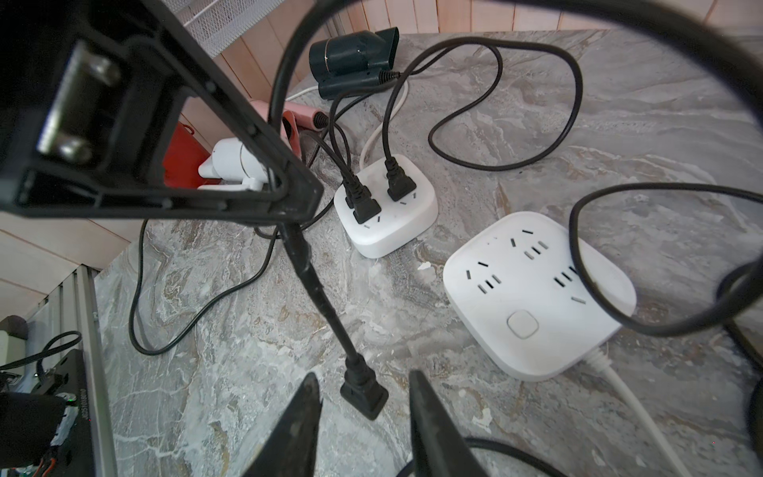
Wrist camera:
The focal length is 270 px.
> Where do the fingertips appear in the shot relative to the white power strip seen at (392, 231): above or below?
below
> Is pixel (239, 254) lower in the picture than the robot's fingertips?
no
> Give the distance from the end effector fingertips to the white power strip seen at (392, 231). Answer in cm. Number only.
17.0
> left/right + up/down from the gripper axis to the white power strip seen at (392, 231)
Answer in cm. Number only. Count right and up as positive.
(2.3, -2.3)
